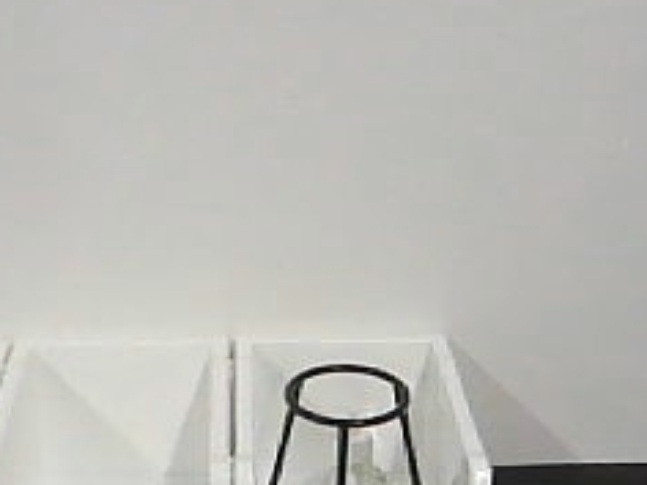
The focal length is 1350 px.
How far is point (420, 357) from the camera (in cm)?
97.3
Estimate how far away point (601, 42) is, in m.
0.902
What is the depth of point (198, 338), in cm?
97.6
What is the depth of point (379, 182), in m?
0.938
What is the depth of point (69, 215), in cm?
93.9
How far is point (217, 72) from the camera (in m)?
0.901
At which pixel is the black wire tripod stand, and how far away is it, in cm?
(398, 412), 98.7 cm
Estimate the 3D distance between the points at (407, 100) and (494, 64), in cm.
6.3
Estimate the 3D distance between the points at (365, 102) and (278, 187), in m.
0.084
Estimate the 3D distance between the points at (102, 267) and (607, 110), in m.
0.366
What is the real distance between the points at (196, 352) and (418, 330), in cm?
16.2
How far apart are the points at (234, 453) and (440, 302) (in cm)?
22.2
